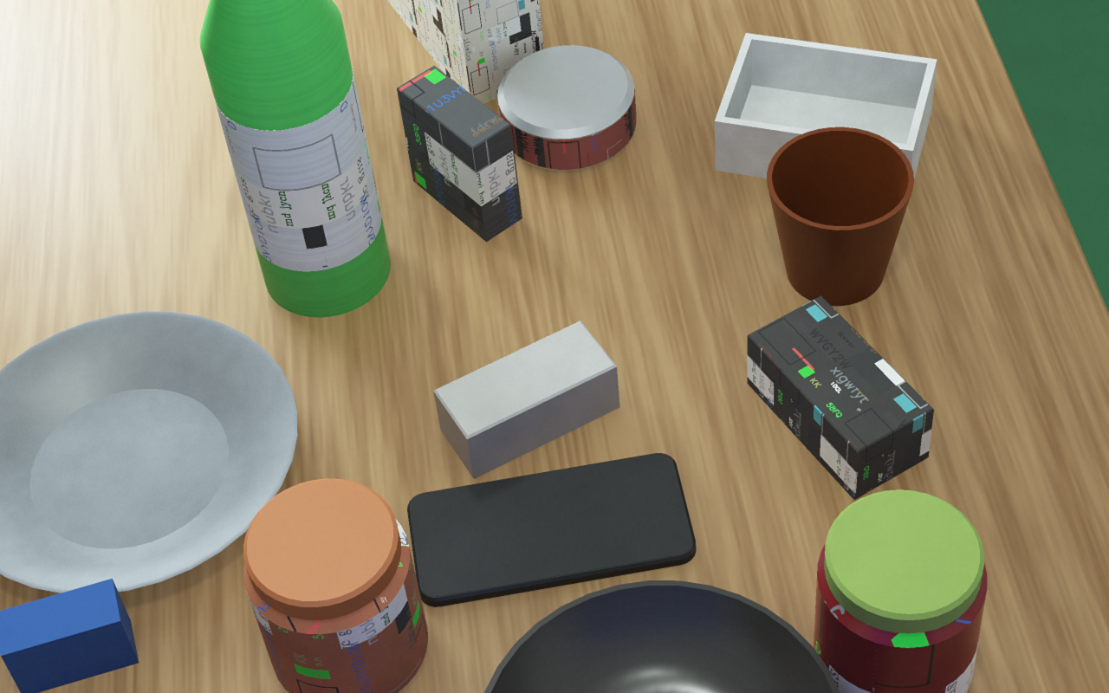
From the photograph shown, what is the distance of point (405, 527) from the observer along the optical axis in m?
1.057

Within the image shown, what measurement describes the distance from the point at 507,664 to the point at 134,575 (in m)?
0.210

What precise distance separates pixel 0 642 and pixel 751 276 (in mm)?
466

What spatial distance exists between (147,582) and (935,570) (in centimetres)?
40.1

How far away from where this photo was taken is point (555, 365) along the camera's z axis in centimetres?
107.3

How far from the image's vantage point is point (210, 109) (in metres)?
1.285

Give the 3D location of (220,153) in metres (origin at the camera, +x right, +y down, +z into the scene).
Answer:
(-0.212, -0.122, 1.257)

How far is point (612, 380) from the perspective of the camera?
107.7 cm

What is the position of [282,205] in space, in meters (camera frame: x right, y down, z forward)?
(-0.150, -0.078, 1.089)

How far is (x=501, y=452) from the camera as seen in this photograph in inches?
42.10

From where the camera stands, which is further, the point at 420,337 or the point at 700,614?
the point at 420,337

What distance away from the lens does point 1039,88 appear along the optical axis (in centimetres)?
210.9

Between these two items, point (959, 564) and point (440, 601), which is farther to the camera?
point (440, 601)

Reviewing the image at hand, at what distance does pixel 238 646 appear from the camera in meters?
1.016

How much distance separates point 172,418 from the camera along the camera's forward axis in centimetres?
111.2

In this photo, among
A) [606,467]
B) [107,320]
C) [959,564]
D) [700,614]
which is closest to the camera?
[959,564]

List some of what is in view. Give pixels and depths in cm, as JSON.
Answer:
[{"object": "box", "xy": [839, 397], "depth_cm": 103.8}]

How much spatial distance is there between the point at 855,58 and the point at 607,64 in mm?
153
